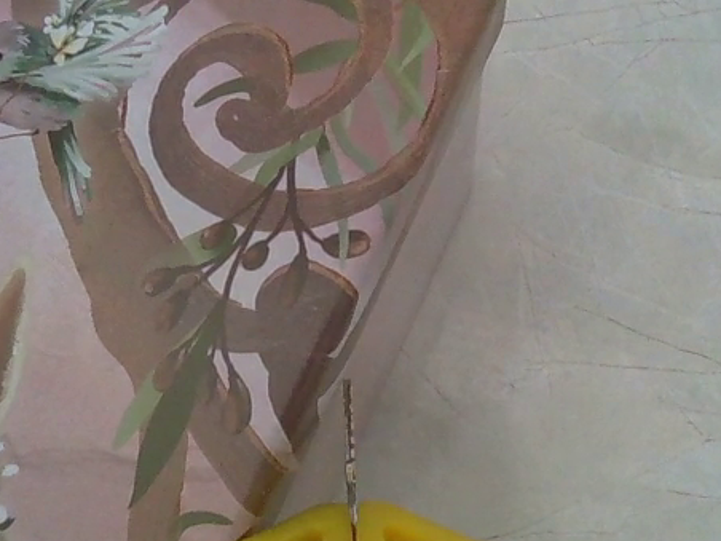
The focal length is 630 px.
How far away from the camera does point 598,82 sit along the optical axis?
0.578ft

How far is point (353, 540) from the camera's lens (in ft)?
0.253

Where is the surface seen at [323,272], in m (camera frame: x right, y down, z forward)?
(-0.006, 0.000, 0.094)

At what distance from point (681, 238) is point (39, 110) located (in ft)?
0.488

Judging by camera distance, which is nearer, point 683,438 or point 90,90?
point 90,90

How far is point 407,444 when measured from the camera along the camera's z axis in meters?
0.158

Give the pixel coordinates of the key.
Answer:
(351,452)

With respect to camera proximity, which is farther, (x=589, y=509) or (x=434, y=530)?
(x=589, y=509)

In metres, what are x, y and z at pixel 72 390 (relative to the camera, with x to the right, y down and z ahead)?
(-0.043, 0.018, 0.091)

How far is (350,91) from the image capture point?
100 mm

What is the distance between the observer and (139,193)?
0.322ft

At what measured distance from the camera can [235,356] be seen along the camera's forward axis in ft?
0.299

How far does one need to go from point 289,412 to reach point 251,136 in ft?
0.141

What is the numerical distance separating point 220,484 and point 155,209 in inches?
1.69

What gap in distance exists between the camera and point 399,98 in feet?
0.324

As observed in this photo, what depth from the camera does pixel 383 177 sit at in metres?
0.096

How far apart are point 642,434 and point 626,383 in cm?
1.3

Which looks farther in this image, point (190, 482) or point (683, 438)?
point (683, 438)
